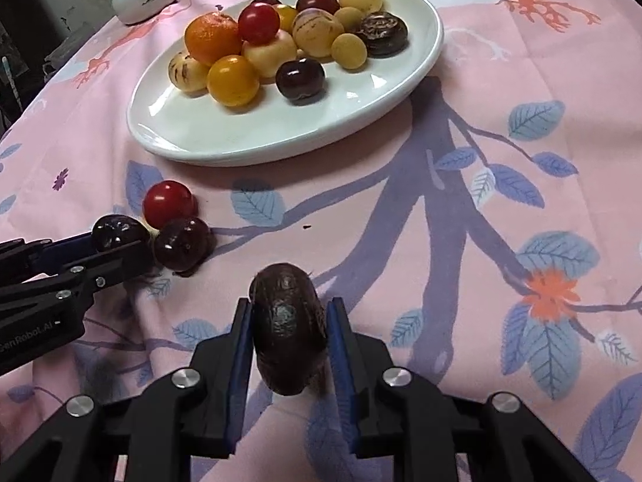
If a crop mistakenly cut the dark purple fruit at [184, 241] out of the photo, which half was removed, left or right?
left
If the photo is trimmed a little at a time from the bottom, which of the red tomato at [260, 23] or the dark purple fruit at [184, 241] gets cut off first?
the dark purple fruit
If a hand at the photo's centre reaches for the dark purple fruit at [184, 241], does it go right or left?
left
